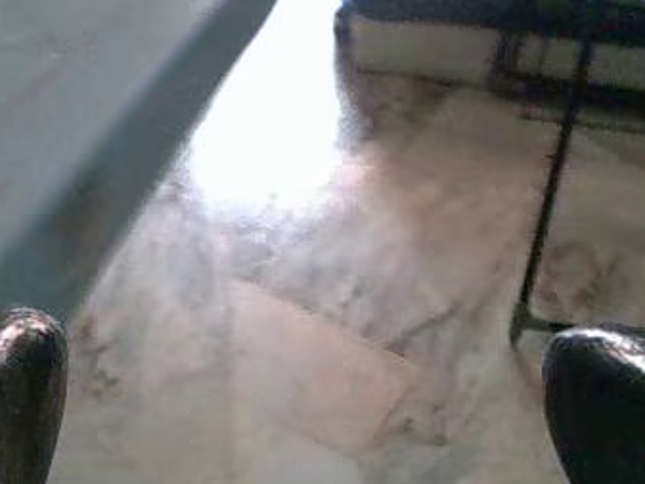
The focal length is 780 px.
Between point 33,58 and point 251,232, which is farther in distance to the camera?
point 251,232

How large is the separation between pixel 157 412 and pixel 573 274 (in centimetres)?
73.6

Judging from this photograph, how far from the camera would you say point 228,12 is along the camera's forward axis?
1.054ft

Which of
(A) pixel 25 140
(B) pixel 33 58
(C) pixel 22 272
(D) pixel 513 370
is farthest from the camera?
(D) pixel 513 370

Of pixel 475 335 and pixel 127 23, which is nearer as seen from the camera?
pixel 127 23

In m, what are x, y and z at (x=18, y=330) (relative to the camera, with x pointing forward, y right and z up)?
(0.085, -0.034, -0.010)

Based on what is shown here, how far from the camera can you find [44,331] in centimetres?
9.1

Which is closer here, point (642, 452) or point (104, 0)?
point (642, 452)

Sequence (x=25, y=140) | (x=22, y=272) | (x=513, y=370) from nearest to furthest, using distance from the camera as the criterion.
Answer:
1. (x=22, y=272)
2. (x=25, y=140)
3. (x=513, y=370)

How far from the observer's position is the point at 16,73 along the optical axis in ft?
0.823

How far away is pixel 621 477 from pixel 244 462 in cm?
93.4

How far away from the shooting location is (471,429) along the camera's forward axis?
3.469 ft

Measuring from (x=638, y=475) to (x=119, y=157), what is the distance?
0.189 metres

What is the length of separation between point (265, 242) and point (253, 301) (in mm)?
149

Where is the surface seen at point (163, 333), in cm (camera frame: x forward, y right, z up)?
(112.9, -23.4, -13.6)

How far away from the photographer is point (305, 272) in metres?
1.273

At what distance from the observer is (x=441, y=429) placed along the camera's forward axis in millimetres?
1051

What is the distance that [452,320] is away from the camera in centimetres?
122.2

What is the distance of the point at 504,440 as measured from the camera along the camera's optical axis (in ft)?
3.441

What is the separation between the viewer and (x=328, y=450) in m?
1.003

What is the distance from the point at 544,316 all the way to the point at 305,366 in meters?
0.402

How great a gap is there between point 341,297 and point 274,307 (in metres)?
0.110

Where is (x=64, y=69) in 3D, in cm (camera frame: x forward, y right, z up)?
(25.6, -8.5, 5.7)
